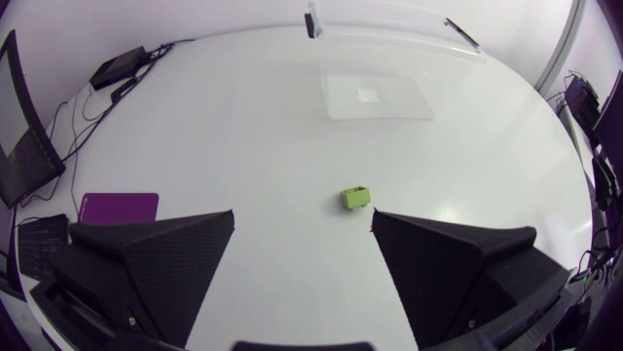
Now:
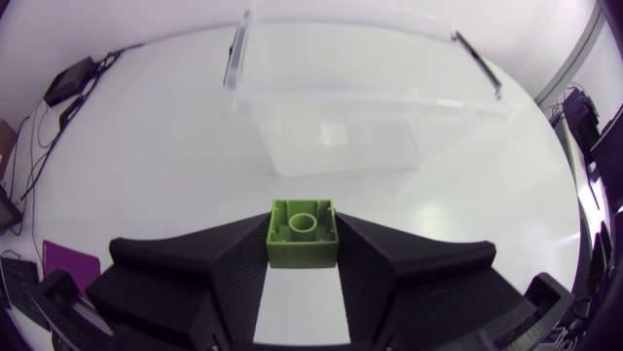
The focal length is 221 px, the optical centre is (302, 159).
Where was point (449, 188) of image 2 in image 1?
[458, 137]
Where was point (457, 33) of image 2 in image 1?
[447, 19]
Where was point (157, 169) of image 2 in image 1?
[227, 118]
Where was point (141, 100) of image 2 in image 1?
[205, 76]
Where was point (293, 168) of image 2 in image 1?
[342, 112]
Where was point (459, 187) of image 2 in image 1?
[467, 137]
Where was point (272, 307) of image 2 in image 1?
[331, 213]
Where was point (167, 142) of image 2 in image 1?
[236, 101]
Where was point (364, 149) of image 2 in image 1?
[392, 96]
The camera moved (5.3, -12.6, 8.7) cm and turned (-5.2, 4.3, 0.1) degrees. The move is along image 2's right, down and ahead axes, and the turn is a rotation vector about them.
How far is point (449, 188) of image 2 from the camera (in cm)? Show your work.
Same point in image 1: (458, 137)
Lens distortion: too large to triangulate
Estimated depth: about 29.7 cm
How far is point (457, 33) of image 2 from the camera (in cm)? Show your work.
Same point in image 1: (447, 19)
Lens distortion: too large to triangulate
Estimated depth: about 21.2 cm
